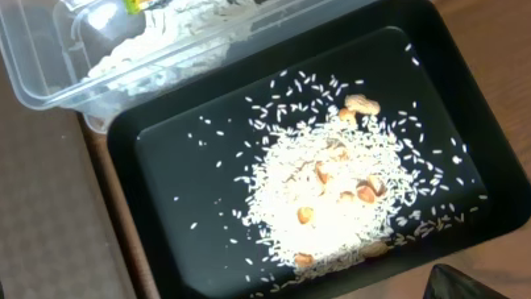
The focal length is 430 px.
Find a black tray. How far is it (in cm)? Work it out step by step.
Pixel: (385, 46)
Opposite edges: (138, 231), (484, 101)
Apparent size = sqrt((484 - 138)^2 + (231 - 101)^2) = 370 px
True size: about 27.6 cm
Depth = focal length * true size / apparent size = 430 * 27.6 / 370 = 32.1 cm
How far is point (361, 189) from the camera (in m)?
0.339
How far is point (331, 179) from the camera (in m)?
0.343
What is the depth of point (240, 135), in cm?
36.3
